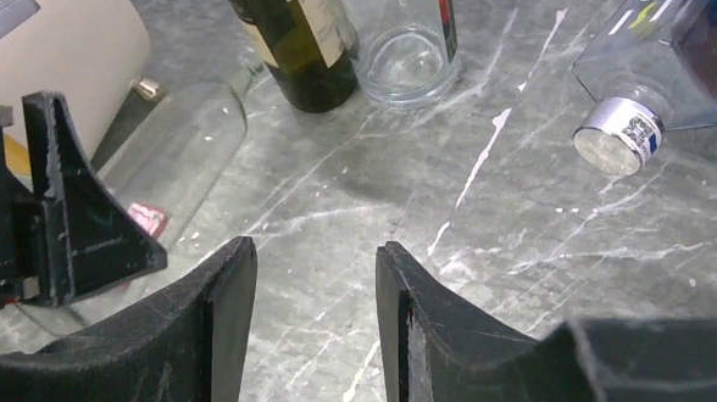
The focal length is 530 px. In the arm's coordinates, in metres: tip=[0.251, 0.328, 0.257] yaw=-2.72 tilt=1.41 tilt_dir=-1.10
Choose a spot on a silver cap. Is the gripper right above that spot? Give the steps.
Silver cap: at (618, 134)
Going straight down, the gripper lands at: (435, 396)
Offset right in the image ≈ 0.111 m
Offset up in the image ≈ 0.082 m
Image right, in the arm's axes = (cos(yaw), sin(yaw)) = (cos(-2.72), sin(-2.72)) = (-0.912, -0.409)
Image up, in the arm's axes = (-sin(yaw), cos(yaw)) = (0.409, -0.912)
Move = offset right × image right + offset up × image up = 0.111 × (-0.912, -0.409) + 0.082 × (0.409, -0.912) = (-0.068, -0.120) m
Goal = tip + move = (0.251, 0.328) + (-0.068, -0.120) = (0.183, 0.208) m
Length of the move = √((-0.068)² + (-0.120)²) = 0.138 m
Lined up (within 0.02 m)? 0.138 ≥ 0.02, so no
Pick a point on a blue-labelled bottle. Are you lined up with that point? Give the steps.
Blue-labelled bottle: at (687, 51)
Going straight down, the gripper lands at: (435, 396)
Offset right in the image ≈ 0.144 m
Offset up in the image ≈ 0.108 m
Image right, in the arm's axes = (cos(yaw), sin(yaw)) = (cos(-2.72), sin(-2.72)) = (-0.912, -0.409)
Image up, in the arm's axes = (-sin(yaw), cos(yaw)) = (0.409, -0.912)
Move = offset right × image right + offset up × image up = 0.144 × (-0.912, -0.409) + 0.108 × (0.409, -0.912) = (-0.087, -0.157) m
Goal = tip + move = (0.251, 0.328) + (-0.087, -0.157) = (0.164, 0.171) m
Length of the move = √((-0.087)² + (-0.157)²) = 0.179 m
Lined up (within 0.02 m)? 0.179 ≥ 0.02, so no
